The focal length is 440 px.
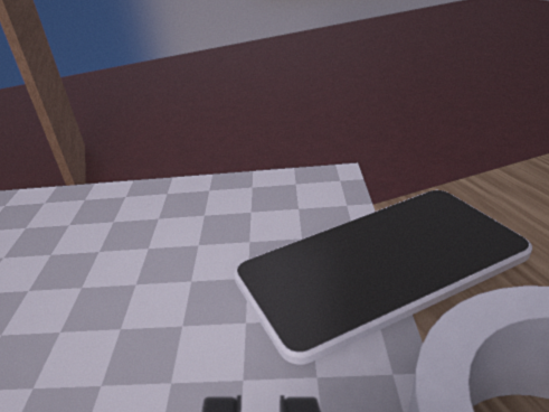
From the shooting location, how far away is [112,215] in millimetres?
326

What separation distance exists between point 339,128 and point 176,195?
2.338 m

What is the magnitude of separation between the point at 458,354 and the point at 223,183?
0.238 meters

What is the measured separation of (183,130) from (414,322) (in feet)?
8.748

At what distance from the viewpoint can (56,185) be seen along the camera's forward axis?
228.7 centimetres

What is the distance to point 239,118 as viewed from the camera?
9.328 ft

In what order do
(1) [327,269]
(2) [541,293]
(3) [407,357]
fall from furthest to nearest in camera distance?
(1) [327,269], (3) [407,357], (2) [541,293]

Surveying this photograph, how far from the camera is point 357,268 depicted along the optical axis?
0.813ft

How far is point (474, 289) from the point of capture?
24.0cm

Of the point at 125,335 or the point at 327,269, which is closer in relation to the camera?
the point at 125,335

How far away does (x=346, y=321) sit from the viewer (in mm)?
216

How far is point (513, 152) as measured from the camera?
2.197m

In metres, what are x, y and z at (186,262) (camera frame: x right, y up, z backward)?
(-0.057, -0.036, -0.275)

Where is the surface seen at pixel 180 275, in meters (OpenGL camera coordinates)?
(-0.058, -0.043, -0.265)

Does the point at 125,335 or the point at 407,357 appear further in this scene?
the point at 125,335

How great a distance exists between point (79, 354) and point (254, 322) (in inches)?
3.62

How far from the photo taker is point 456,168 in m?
2.116

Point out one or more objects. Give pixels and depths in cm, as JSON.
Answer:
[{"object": "phone", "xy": [374, 272], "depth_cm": 24.4}]
